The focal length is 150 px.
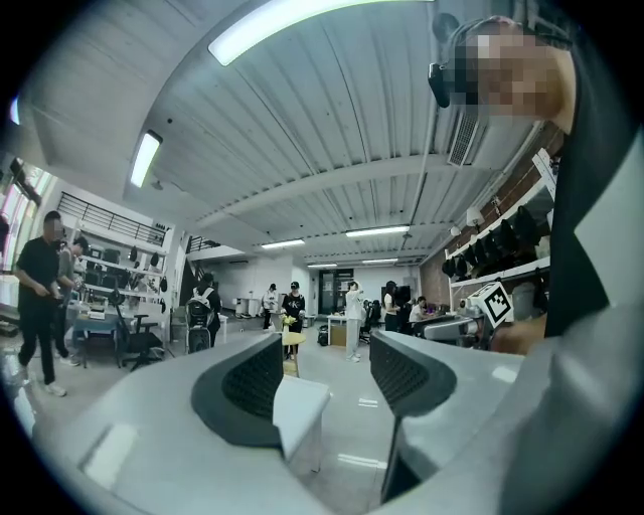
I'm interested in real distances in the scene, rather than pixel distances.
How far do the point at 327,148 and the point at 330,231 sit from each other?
2.34 metres

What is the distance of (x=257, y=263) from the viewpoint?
514.9cm

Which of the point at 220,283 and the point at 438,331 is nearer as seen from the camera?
the point at 438,331

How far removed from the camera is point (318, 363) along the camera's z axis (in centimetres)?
253.4

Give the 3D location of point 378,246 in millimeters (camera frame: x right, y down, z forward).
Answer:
(1720, -398, 4659)

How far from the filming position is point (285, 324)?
1859 mm

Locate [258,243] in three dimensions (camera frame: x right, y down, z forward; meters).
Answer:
(-2.165, -0.508, 4.723)

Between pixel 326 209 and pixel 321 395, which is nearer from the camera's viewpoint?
pixel 321 395

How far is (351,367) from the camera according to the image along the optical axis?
2.36 m

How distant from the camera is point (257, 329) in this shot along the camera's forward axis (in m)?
4.69

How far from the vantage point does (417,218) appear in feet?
9.81

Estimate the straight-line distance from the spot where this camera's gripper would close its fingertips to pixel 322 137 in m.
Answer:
1.88

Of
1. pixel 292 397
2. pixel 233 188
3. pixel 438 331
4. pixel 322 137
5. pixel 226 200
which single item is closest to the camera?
pixel 438 331

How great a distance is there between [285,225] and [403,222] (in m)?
2.73

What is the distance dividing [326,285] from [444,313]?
3.38m

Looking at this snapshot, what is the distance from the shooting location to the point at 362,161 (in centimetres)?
170.1

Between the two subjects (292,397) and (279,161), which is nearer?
(292,397)

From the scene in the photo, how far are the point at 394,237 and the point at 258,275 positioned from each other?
4.52 m

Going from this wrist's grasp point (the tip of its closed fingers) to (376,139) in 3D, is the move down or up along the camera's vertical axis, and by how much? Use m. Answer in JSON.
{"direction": "up", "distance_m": 1.370}

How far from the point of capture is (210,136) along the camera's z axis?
1175 mm

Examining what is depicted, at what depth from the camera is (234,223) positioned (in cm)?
328.6

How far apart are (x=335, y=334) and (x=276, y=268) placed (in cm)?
280.9

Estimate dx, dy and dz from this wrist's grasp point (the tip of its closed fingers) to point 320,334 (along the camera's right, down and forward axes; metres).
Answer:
(-0.110, 1.867, 3.551)

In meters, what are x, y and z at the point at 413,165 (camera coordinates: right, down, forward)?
(1.035, -1.103, 1.470)

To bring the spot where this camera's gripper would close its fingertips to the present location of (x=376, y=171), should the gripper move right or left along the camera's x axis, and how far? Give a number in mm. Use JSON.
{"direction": "right", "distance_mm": 624}

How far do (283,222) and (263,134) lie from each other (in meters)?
2.15

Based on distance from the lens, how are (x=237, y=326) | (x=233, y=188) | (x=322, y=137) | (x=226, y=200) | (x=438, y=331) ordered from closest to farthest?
(x=438, y=331)
(x=322, y=137)
(x=233, y=188)
(x=226, y=200)
(x=237, y=326)
